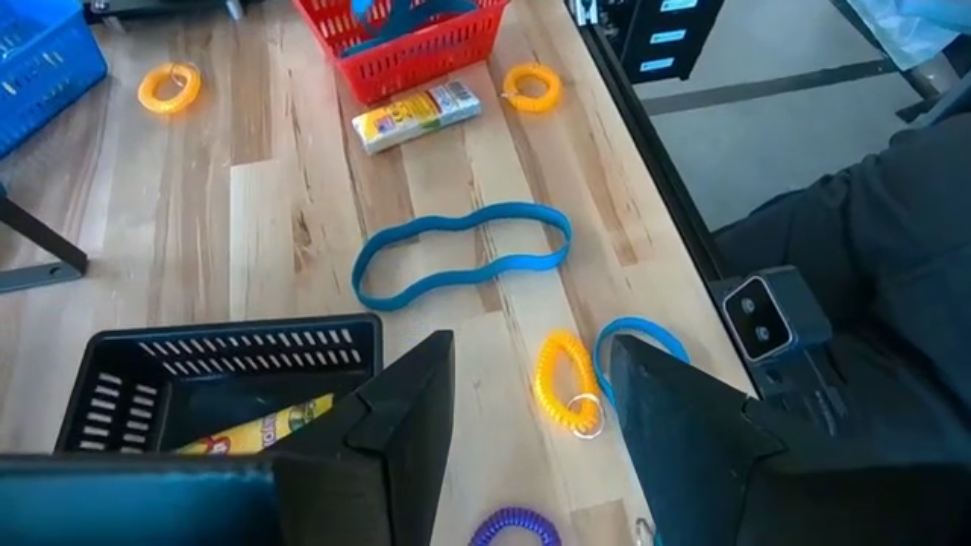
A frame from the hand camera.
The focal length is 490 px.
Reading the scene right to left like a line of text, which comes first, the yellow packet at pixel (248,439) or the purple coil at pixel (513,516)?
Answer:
The purple coil
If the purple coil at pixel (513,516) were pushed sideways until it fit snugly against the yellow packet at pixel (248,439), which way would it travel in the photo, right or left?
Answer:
Left
